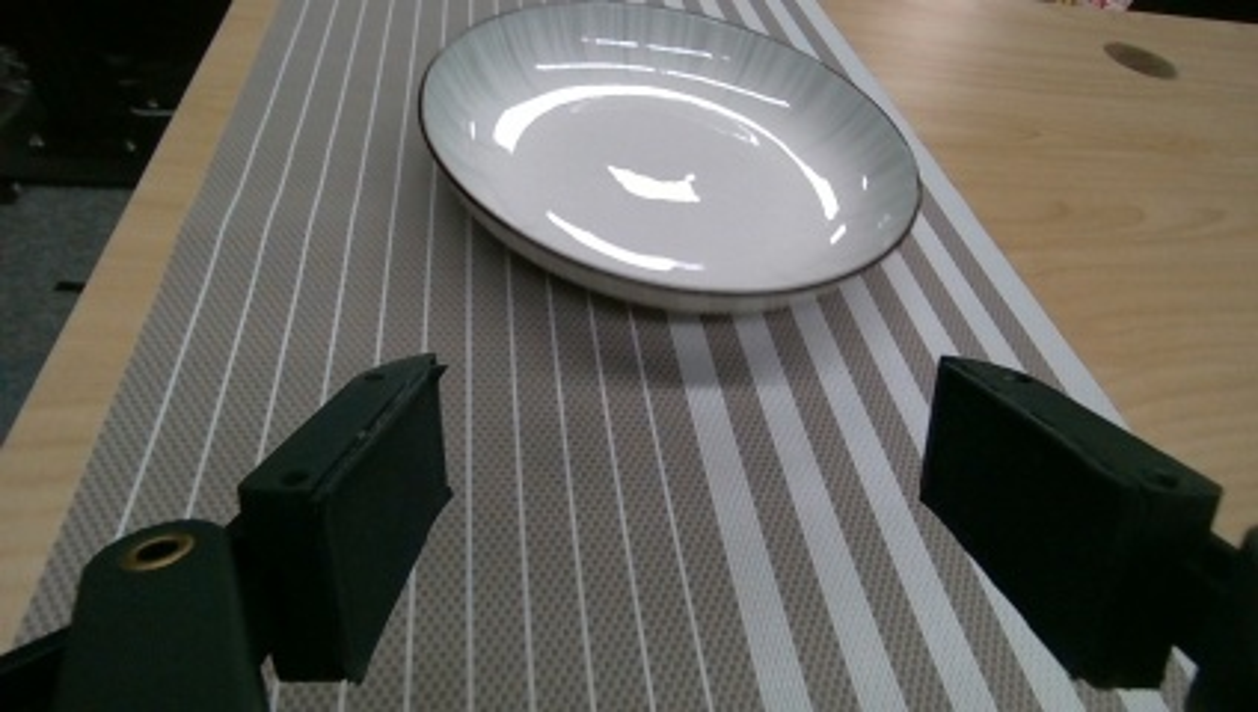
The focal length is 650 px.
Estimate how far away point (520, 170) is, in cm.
23.9
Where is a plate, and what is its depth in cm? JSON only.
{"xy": [663, 152], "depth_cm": 26.7}
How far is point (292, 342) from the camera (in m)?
0.182
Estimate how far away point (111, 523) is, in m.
0.144
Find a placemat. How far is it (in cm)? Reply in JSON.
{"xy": [692, 556], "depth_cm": 16.1}
